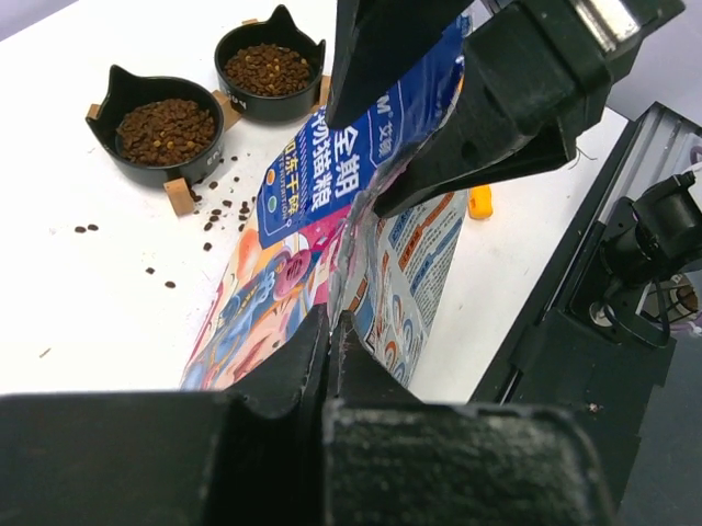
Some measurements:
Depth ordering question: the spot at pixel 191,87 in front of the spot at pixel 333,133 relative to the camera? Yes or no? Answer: No
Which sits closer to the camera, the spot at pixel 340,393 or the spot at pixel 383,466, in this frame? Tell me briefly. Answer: The closer one is the spot at pixel 383,466.
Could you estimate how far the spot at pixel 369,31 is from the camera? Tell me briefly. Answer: Estimated at 14.6 cm.
